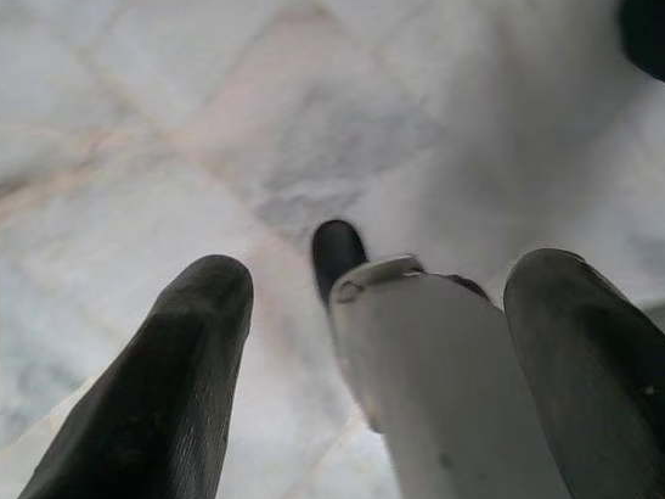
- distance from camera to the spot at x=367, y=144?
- 63.6 centimeters
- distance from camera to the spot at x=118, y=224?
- 62.5 centimeters
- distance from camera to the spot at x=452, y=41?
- 64.2 centimeters
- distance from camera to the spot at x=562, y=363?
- 7.7 centimeters
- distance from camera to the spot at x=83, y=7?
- 60.9 centimeters
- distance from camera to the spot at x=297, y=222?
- 63.7 centimeters
